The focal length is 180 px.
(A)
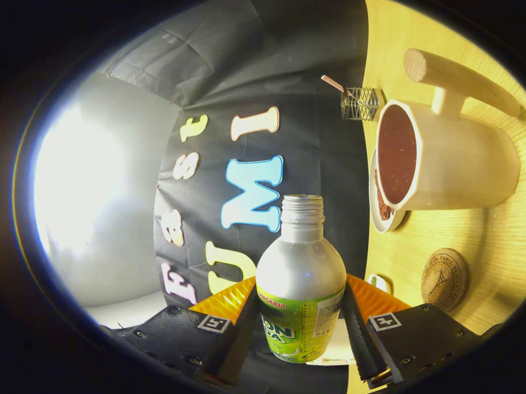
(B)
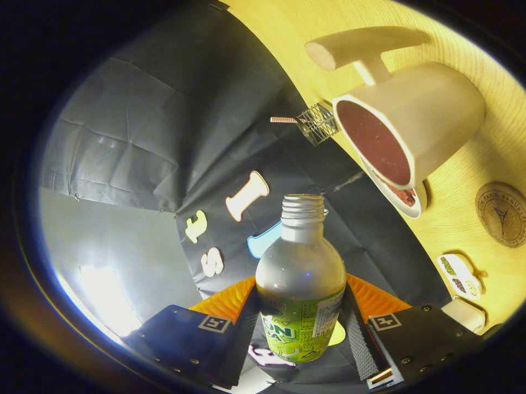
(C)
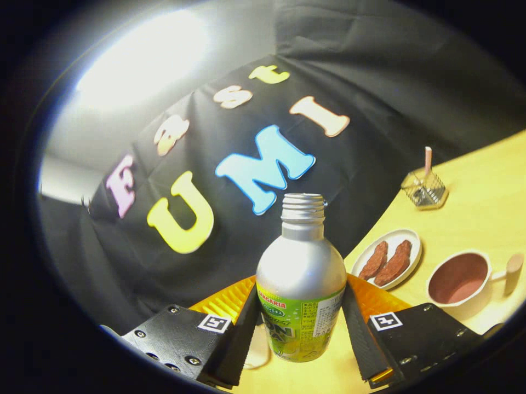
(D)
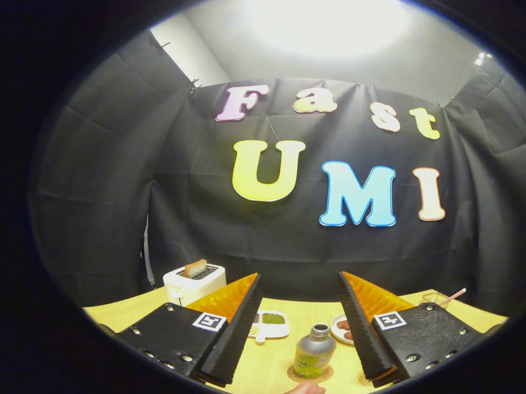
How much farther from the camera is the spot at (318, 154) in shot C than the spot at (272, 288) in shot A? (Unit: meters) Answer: 0.565 meters
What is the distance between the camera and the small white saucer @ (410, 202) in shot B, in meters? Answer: ~0.222 meters
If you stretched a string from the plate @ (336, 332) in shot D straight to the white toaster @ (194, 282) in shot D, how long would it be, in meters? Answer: ~0.365 meters
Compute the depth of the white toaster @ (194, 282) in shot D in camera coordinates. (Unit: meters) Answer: ~0.381 meters
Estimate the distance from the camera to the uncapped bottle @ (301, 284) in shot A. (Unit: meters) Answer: ~0.087 meters
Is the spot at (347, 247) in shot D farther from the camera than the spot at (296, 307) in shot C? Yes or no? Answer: yes
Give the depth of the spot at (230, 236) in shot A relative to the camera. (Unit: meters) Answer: ~0.734 meters
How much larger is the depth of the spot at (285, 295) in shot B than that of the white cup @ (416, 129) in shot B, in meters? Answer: ~0.039 meters
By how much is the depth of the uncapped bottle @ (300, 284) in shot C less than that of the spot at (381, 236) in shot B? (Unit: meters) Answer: 0.373 meters
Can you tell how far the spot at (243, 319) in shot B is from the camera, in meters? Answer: ~0.080 meters
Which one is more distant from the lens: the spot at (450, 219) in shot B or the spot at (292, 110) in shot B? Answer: the spot at (292, 110) in shot B
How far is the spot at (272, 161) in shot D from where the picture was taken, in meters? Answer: ~0.717 meters
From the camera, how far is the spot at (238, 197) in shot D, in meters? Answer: ~0.707 meters
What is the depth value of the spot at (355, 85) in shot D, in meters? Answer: ~0.754 meters
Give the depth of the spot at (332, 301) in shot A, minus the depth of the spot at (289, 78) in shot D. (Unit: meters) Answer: -0.751 meters
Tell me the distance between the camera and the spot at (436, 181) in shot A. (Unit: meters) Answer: ~0.051 meters
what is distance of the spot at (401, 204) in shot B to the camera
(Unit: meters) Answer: ~0.262 meters
